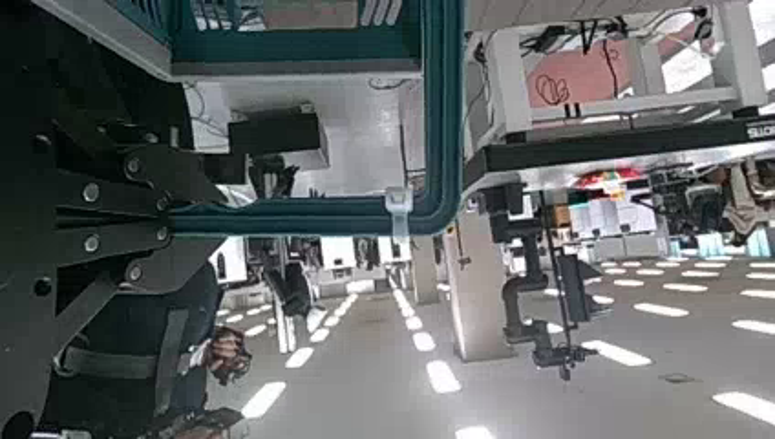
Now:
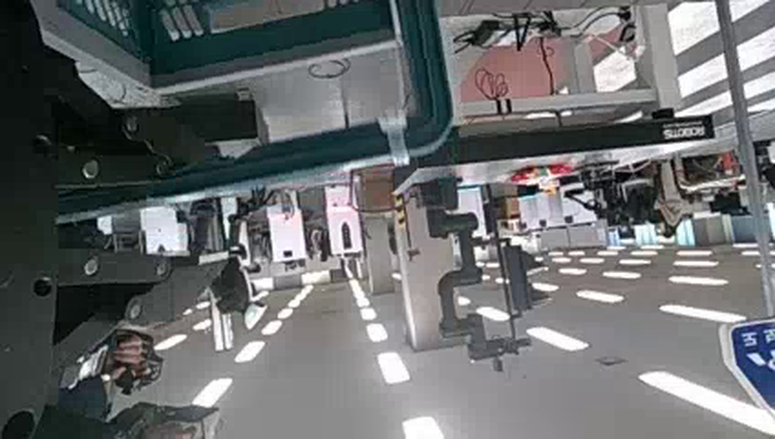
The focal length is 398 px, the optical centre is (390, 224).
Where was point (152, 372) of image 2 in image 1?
[244, 366]
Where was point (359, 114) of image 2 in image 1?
[413, 124]
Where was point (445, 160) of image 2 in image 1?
[511, 164]
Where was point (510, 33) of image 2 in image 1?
[576, 37]
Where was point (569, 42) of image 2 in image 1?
[635, 44]
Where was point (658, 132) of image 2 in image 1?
[741, 131]
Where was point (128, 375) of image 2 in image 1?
[225, 368]
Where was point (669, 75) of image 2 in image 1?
[752, 71]
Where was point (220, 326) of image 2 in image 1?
[284, 329]
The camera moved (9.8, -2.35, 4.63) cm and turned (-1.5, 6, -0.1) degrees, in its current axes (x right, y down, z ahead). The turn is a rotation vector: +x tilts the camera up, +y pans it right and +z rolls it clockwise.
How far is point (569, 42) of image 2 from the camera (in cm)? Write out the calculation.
Match in image 1: (635, 44)
Lens distortion: small
Without the rotation = (635, 44) rotated by (1.5, -6, 0.1) degrees = (584, 42)
Shift in x = 584 - 569 = 15 px
Pixels from centre = 584 - 390 = 194 px
Depth = (focal length * move right - pixels from centre * move ahead) / shift = (398 * 9.8 - 194 * 4.63) / 15 = (3900.4 - 898.22) / 15 = 3002.18 / 15 = 200.1 cm
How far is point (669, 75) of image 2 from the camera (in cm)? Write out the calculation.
Match in image 1: (752, 71)
Lens distortion: small
Without the rotation = (752, 71) rotated by (1.5, -6, 0.1) degrees = (685, 73)
Shift in x = 685 - 669 = 16 px
Pixels from centre = 685 - 390 = 295 px
Depth = (focal length * move right - pixels from centre * move ahead) / shift = (398 * 9.8 - 295 * 4.63) / 16 = (3900.4 - 1365.85) / 16 = 2534.55 / 16 = 158.4 cm
